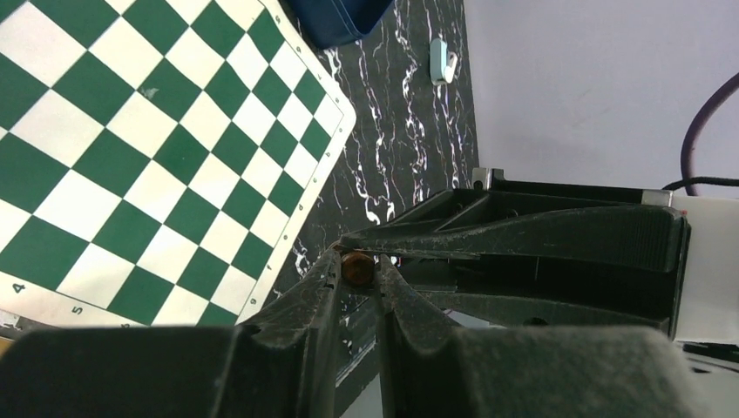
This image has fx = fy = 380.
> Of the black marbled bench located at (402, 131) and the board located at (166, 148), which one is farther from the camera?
My answer is the black marbled bench.
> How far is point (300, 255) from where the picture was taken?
About 422 mm.
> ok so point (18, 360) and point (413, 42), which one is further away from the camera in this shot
Point (413, 42), by depth.
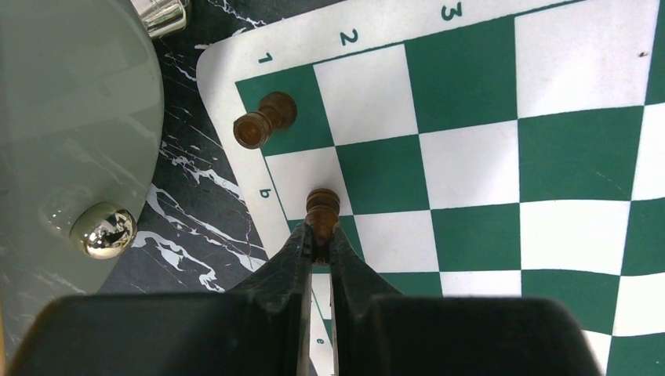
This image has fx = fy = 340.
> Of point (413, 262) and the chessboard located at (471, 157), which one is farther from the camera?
My answer is point (413, 262).
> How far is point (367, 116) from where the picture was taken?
About 143 mm.
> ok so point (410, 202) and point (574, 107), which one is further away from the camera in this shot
Point (410, 202), by depth.
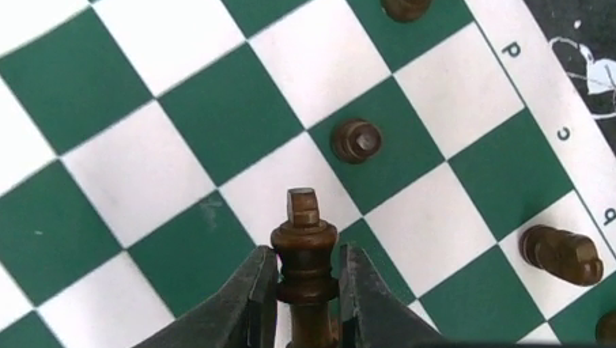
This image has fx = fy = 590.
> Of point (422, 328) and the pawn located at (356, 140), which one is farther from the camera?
My answer is the pawn located at (356, 140).
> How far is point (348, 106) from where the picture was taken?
About 210 mm.
